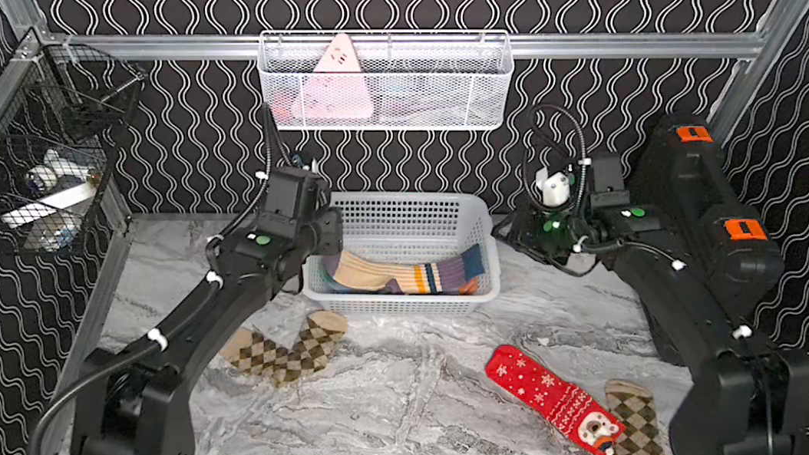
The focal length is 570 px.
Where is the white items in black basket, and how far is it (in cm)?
(53, 214), 74.4 cm
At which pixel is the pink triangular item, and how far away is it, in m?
(338, 88), 0.878 m
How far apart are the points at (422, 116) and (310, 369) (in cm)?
46.1
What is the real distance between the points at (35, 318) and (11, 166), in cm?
25.2
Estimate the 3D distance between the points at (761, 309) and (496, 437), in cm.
50.1
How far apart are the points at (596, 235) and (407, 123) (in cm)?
39.1
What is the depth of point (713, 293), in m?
0.558
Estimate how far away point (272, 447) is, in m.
0.916
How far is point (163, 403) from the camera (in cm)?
47.2
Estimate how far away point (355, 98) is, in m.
0.894
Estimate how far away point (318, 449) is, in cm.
91.4
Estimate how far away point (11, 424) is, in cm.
88.3
